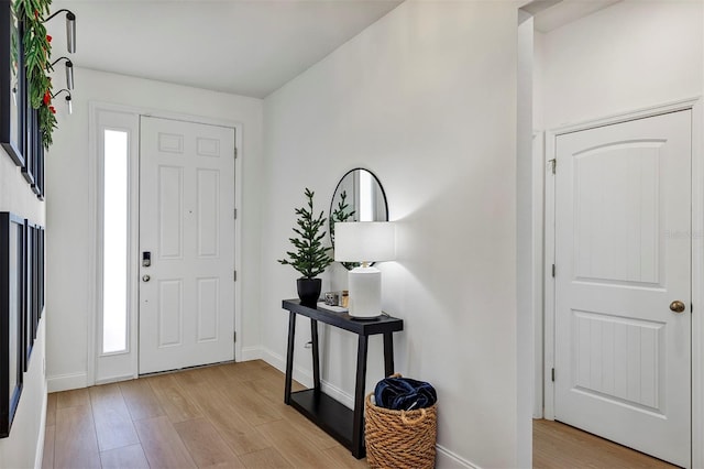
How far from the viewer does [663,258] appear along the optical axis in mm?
2660

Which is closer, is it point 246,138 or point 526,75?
point 526,75

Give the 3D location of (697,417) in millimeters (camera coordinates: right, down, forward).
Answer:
(1825, 966, 2490)

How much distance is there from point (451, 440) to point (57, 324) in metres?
3.14

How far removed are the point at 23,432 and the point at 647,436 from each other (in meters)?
3.04

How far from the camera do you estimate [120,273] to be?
4016 millimetres

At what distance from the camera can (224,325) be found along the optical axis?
4.52 metres

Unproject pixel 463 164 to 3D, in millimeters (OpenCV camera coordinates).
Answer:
(562, -351, 2375)

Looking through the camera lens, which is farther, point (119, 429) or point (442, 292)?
point (119, 429)

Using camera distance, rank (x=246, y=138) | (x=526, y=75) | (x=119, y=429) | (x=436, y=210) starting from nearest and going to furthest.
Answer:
1. (x=526, y=75)
2. (x=436, y=210)
3. (x=119, y=429)
4. (x=246, y=138)

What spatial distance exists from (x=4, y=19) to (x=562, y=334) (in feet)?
10.6

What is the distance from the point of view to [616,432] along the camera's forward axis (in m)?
2.85

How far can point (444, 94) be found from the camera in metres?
2.50

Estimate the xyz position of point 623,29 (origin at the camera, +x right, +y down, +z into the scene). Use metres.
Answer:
(1.62, -1.23, 2.82)

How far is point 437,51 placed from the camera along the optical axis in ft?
8.38

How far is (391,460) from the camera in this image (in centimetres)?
233

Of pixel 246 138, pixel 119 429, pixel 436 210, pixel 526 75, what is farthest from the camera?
pixel 246 138

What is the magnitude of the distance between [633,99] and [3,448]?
128 inches

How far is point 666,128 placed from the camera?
8.66 feet

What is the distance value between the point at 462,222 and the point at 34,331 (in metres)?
1.99

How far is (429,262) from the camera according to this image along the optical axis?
257cm

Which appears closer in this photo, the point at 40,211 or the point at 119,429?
the point at 40,211

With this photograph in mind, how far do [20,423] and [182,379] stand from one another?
271cm
